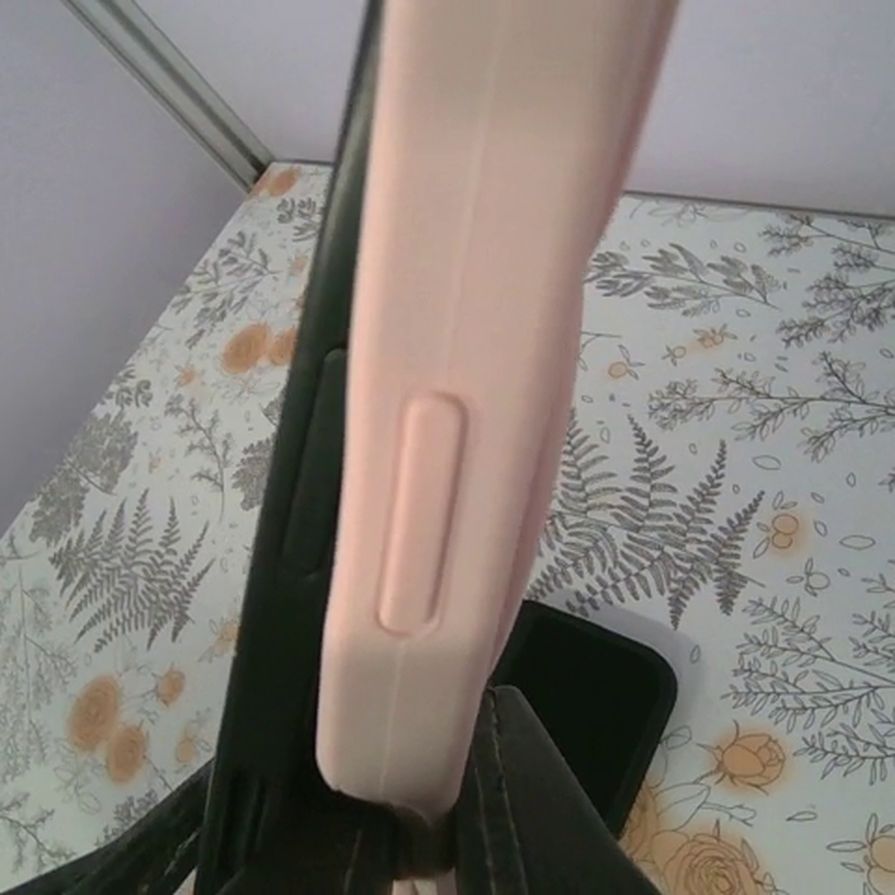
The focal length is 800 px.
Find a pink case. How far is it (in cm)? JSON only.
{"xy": [513, 75], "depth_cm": 4.2}
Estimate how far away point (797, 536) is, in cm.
28.8
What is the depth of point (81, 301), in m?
0.625
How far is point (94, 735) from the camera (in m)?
0.430
